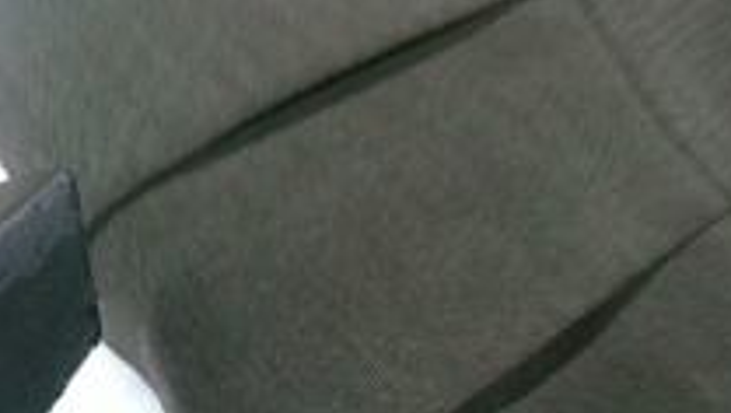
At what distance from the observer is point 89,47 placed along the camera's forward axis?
4.84 inches

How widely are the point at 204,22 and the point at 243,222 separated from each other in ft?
0.110

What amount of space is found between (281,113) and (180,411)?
46 millimetres

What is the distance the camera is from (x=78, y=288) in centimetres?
8.7

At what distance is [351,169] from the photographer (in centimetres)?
11.3

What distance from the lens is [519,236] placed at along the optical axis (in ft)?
0.359

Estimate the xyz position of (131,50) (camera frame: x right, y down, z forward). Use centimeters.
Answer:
(-3.6, -2.4, 12.1)

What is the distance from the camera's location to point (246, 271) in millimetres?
107

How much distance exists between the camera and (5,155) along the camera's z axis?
13.2 cm

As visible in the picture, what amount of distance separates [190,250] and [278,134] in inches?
0.85

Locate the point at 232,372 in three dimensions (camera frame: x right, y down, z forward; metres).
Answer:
(-0.018, 0.023, 0.103)

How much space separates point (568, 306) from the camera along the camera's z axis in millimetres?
106

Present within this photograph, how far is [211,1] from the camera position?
12.2 centimetres

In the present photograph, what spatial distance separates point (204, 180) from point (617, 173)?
0.206 feet

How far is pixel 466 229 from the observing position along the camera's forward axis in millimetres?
109

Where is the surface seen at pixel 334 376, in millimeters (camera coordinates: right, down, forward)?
(-4, 22, 101)

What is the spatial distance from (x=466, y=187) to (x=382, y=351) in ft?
0.091

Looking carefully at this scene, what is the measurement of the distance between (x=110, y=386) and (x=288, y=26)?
0.079 metres
